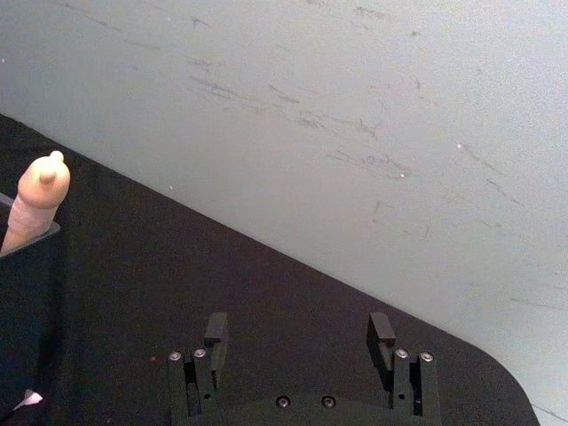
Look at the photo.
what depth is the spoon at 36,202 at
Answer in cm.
Roughly 13.8 cm.
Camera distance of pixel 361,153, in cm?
Pixel 361,153 sits about 39.0 cm away.
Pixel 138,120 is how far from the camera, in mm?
454 mm, roughly.
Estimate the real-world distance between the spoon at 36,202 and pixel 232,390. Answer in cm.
Approximately 19.7 cm.
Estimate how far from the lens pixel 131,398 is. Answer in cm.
Looks like 23.3 cm.
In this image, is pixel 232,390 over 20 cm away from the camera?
yes
